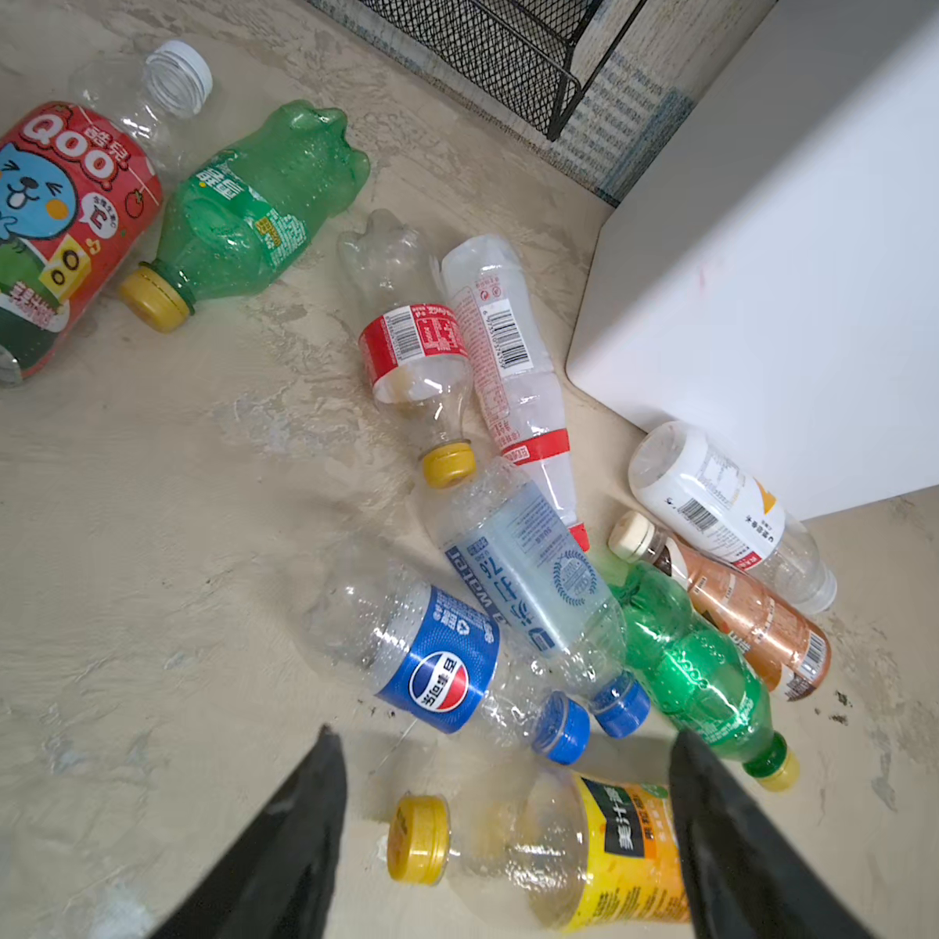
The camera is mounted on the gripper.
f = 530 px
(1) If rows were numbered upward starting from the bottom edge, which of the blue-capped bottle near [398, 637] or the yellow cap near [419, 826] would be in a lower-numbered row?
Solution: the yellow cap
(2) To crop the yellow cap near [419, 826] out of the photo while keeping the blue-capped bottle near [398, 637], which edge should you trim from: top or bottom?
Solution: bottom
